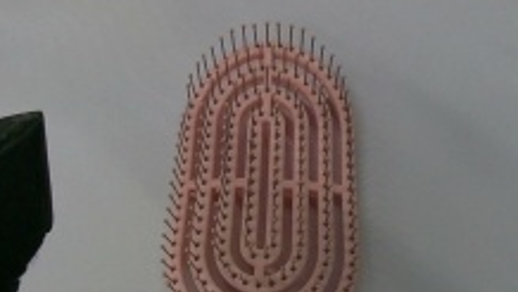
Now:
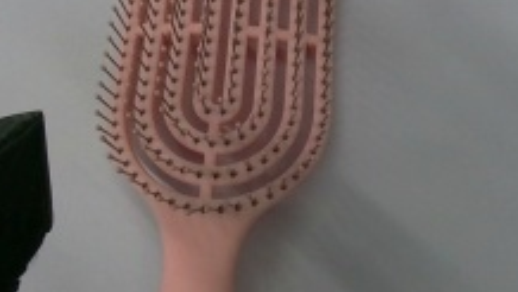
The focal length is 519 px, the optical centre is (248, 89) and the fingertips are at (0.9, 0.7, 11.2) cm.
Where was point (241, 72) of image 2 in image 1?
[280, 220]
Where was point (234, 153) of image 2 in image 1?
out of view
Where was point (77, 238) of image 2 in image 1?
out of view
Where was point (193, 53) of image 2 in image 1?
[239, 204]
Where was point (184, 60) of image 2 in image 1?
[231, 211]
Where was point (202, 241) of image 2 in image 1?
out of view
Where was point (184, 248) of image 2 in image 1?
out of view
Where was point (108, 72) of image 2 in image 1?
[168, 224]
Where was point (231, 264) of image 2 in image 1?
out of view
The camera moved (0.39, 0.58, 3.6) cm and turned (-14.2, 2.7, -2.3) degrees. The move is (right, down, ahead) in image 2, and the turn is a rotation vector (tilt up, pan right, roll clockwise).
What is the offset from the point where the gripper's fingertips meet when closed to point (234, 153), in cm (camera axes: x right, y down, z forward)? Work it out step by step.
Match in image 1: out of view, so can't triangulate
Depth by eye ≈ 15.5 cm
Right of the camera = (x − centre x) × depth ÷ focal length = (234 − 248) × 15.5 ÷ 519 = -0.4 cm
Down from the camera = (y − centre y) × depth ÷ focal length = (153 − 89) × 15.5 ÷ 519 = 1.9 cm
Offset = (right, down, depth) − fingertips = (-0.4, 1.9, 15.5) − (0.9, 0.7, 11.2) = (-1.3, 1.2, 4.3) cm
Is that point where the fingertips would close? no
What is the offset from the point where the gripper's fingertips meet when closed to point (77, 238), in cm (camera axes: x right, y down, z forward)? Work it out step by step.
Match in image 1: out of view, so can't triangulate
Depth by eye ≈ 16.4 cm
Right of the camera = (x − centre x) × depth ÷ focal length = (77 − 248) × 16.4 ÷ 519 = -5.4 cm
Down from the camera = (y − centre y) × depth ÷ focal length = (238 − 89) × 16.4 ÷ 519 = 4.7 cm
Offset = (right, down, depth) − fingertips = (-5.4, 4.7, 16.4) − (0.9, 0.7, 11.2) = (-6.3, 4.0, 5.2) cm
Is that point where the fingertips would close? no
